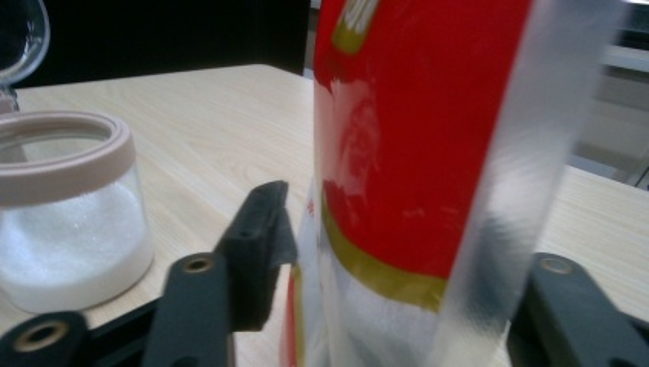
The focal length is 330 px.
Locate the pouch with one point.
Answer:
[421, 138]

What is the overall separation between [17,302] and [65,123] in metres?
0.10

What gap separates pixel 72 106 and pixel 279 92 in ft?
0.98

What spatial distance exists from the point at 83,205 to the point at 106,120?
0.192ft

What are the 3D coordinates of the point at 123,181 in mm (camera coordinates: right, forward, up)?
(-105, 174, 1)

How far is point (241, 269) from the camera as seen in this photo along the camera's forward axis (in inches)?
2.91

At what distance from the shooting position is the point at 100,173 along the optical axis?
15.8cm

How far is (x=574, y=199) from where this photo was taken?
0.36m

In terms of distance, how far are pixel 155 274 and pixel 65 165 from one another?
0.317 ft

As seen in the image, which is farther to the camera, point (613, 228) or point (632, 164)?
point (632, 164)

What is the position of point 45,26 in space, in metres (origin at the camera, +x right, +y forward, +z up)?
(-0.160, 0.190, 0.090)

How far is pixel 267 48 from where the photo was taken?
49.70 inches

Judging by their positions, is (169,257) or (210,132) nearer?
(169,257)

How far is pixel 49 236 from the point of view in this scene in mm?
158

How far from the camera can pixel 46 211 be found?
0.492ft

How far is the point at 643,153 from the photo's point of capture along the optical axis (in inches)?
42.56

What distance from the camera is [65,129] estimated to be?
0.19 metres

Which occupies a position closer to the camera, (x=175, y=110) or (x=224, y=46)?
(x=175, y=110)
